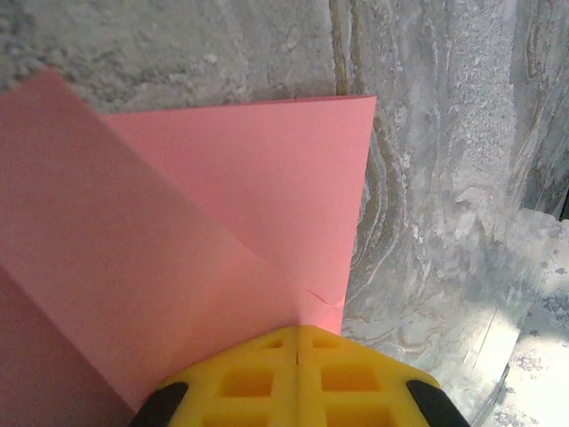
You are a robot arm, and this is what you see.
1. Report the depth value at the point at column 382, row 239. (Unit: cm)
11.2 centimetres
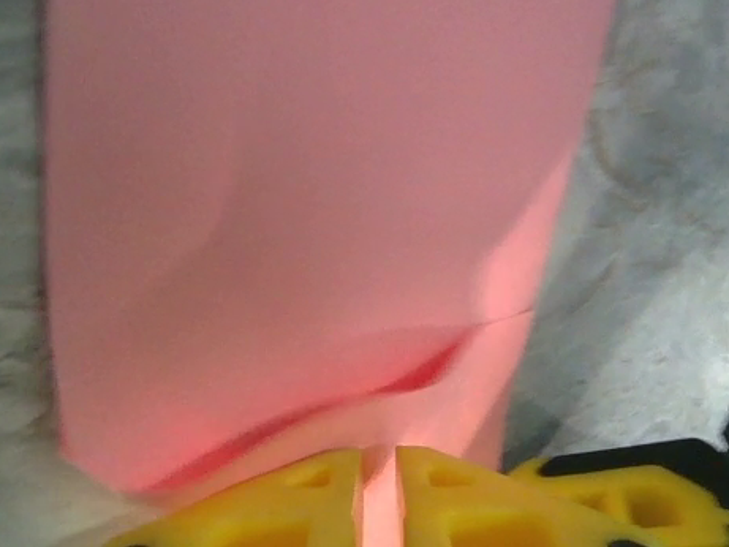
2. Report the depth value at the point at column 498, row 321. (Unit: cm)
12.4 centimetres
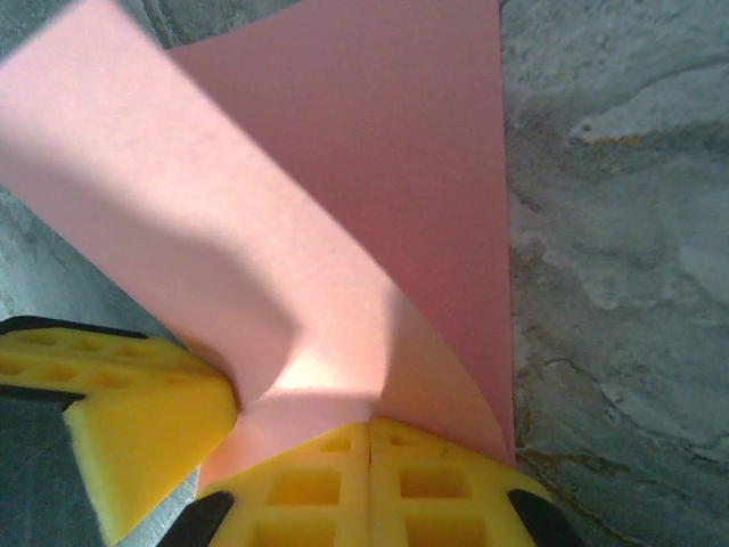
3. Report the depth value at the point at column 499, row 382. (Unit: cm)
7.2 centimetres
